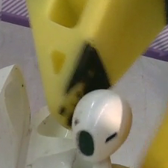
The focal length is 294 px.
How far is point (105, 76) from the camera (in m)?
0.080
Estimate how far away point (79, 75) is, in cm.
6.9
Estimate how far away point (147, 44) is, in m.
0.099
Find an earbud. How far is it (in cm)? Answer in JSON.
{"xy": [99, 122], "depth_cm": 5.9}
